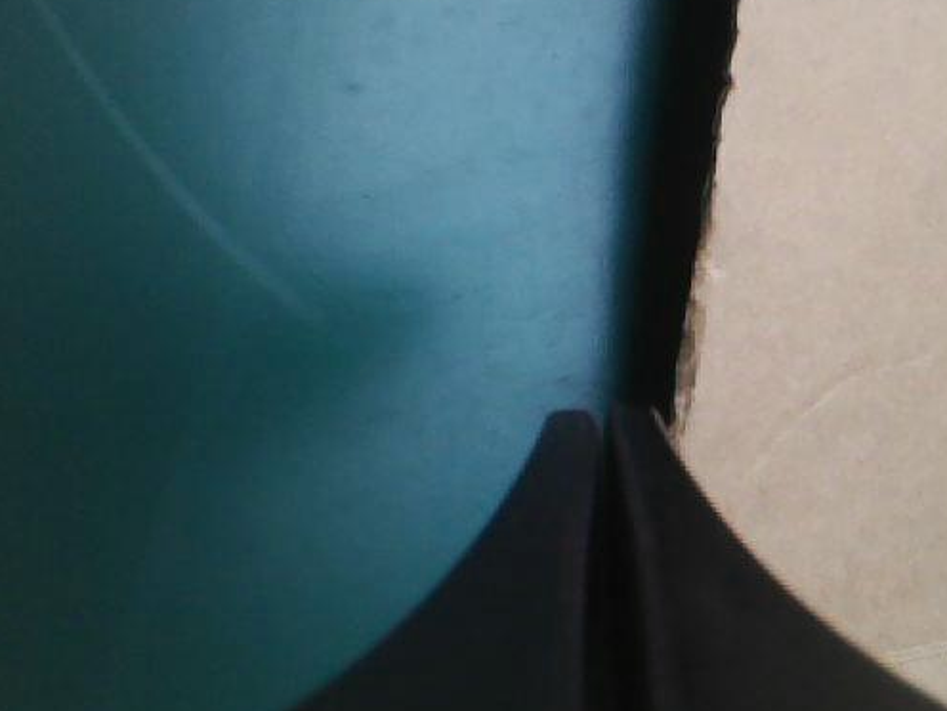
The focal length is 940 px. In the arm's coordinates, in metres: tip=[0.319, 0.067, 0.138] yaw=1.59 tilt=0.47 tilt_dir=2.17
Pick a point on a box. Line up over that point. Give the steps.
Box: at (871, 201)
Going straight down, the gripper lands at: (487, 378)
Offset right in the image ≈ 0.087 m
Offset up in the image ≈ 0.027 m
Image right, in the arm's axes = (cos(yaw), sin(yaw)) = (cos(1.59), sin(1.59)) = (-0.019, 1.000)
Image up, in the arm's axes = (-sin(yaw), cos(yaw)) = (-1.000, -0.019)
Move = offset right × image right + offset up × image up = 0.087 × (-0.019, 1.000) + 0.027 × (-1.000, -0.019) = (-0.029, 0.086) m
Goal = tip + move = (0.319, 0.067) + (-0.029, 0.086) = (0.290, 0.153) m
Length of the move = √((-0.029)² + 0.086²) = 0.091 m
Lined up before the move (within 0.02 m)? 0.091 ≥ 0.02, so no
